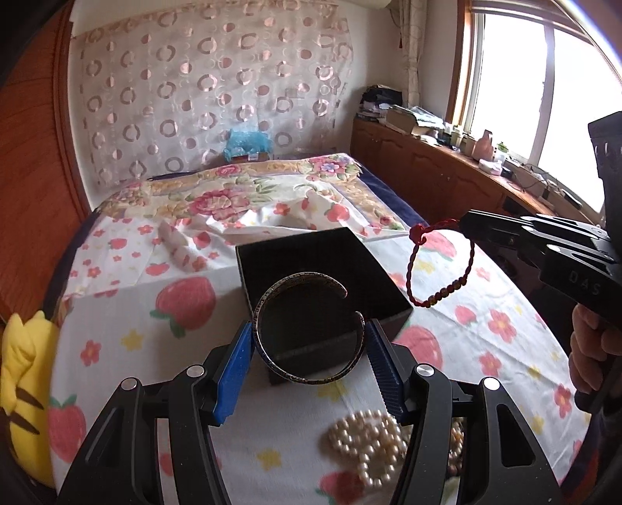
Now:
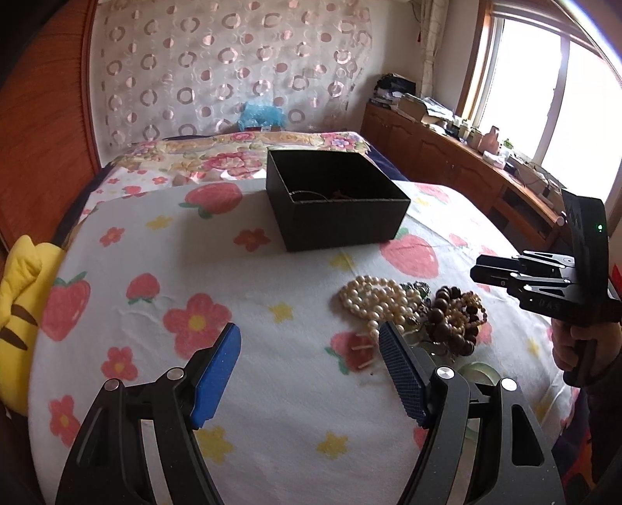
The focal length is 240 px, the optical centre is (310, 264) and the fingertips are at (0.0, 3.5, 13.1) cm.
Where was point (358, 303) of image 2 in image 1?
[348, 443]
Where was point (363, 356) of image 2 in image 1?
[353, 493]
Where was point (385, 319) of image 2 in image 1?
[376, 456]
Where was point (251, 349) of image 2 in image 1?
[245, 494]
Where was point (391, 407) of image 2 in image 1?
out of view
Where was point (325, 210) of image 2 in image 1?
[309, 354]
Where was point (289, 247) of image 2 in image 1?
[272, 380]
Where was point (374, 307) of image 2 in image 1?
[365, 447]
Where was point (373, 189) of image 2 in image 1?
[366, 286]
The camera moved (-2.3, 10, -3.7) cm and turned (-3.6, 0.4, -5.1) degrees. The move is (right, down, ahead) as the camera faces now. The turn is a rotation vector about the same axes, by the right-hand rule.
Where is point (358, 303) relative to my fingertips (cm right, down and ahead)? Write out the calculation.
In image 1: (348, 443)
Lens distortion: too large to triangulate
Depth by eye ≈ 19.1 cm
Right of the camera = (x - centre x) × depth / focal length = (358 - 310) × 19.1 / 240 = 3.8 cm
Down from the camera = (y - centre y) × depth / focal length = (303 - 264) × 19.1 / 240 = 3.1 cm
Offset = (right, down, depth) - fingertips = (3.8, 3.1, 19.1) - (0.0, 3.5, 13.1) = (3.8, -0.4, 6.0) cm
Between the fingers? no
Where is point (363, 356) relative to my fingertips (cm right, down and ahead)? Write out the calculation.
In image 1: (353, 493)
Lens distortion: too large to triangulate
Depth by eye ≈ 16.5 cm
Right of the camera ≈ 3.9 cm
Down from the camera ≈ 6.9 cm
Offset = (right, down, depth) - fingertips = (3.9, 6.9, 16.5) - (0.0, 3.5, 13.1) = (3.9, 3.4, 3.4) cm
Between the fingers? no
